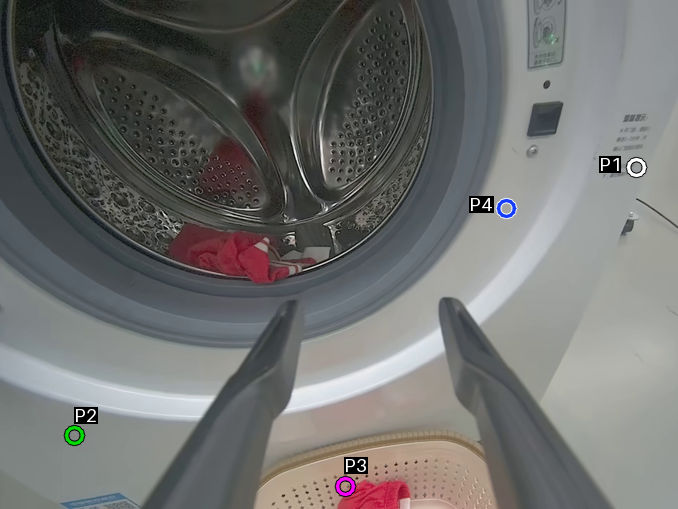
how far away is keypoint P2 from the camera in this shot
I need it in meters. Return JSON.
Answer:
{"value_m": 0.309}
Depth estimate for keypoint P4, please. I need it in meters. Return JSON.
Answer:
{"value_m": 0.232}
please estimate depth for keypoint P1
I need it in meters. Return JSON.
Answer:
{"value_m": 0.205}
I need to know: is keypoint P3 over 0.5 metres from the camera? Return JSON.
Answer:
{"value": false}
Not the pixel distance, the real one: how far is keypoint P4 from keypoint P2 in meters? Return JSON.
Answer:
{"value_m": 0.409}
